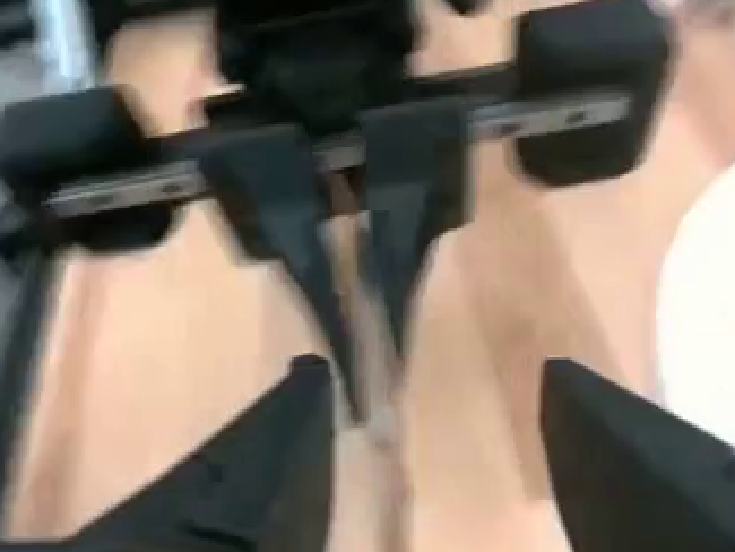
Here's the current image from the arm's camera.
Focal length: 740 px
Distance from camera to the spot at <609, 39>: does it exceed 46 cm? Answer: No
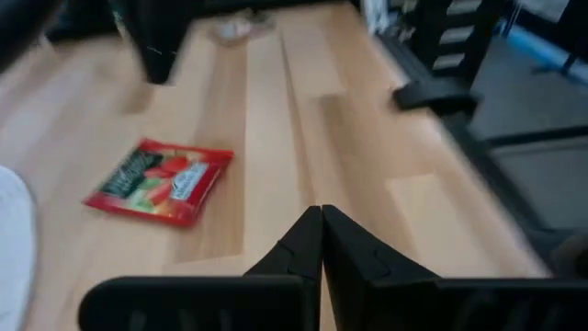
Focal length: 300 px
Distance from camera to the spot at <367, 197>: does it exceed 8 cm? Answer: Yes
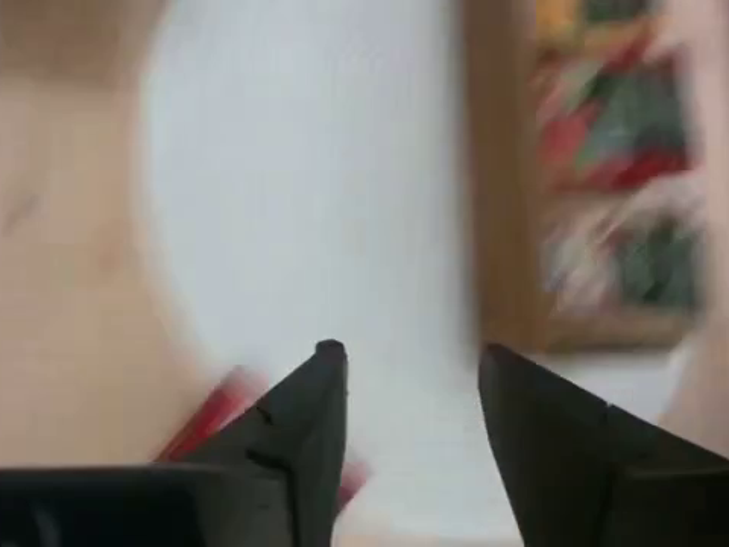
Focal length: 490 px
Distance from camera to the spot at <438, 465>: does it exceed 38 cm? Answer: No
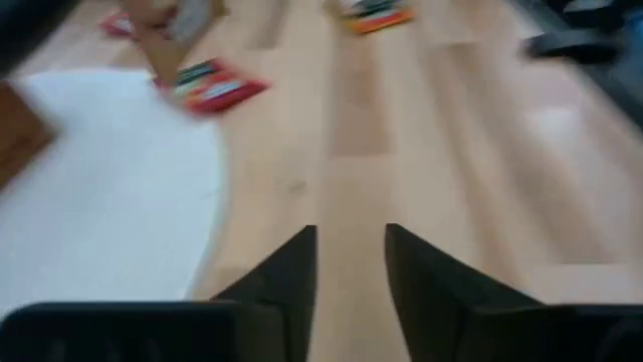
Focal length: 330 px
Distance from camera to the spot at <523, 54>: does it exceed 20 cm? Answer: Yes
